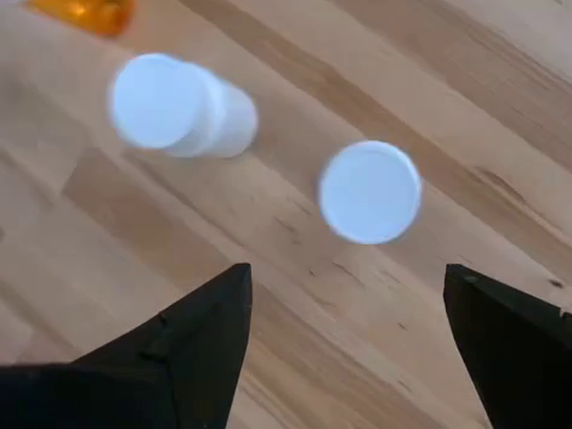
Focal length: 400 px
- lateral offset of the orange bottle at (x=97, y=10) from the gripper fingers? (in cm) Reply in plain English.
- The lateral offset of the orange bottle at (x=97, y=10) from the gripper fingertips is 12.1 centimetres left.
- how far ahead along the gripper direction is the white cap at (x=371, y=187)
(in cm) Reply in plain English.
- Only counting the approach direction, the white cap at (x=371, y=187) is forward of the fingertip plane by 3.6 centimetres.
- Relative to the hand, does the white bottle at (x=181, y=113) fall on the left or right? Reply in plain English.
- To bring the tool in line with the white bottle at (x=181, y=113), nudge it left.
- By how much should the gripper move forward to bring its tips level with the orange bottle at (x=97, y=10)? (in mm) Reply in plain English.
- The approach depth from the fingertips to the orange bottle at (x=97, y=10) is about 123 millimetres.
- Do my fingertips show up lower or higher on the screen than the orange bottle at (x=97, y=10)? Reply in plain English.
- In the photo, the fingertips appear lower than the orange bottle at (x=97, y=10).
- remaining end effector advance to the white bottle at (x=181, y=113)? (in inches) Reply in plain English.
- Along where the gripper points, the separation between its tips and the white bottle at (x=181, y=113) is 2.1 inches.
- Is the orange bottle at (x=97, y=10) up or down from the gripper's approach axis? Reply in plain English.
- In the gripper's own frame, pointing straight at the orange bottle at (x=97, y=10) requires the gripper to move up.
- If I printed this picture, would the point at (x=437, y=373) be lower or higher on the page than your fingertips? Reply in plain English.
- The point at (x=437, y=373) is lower in the picture.
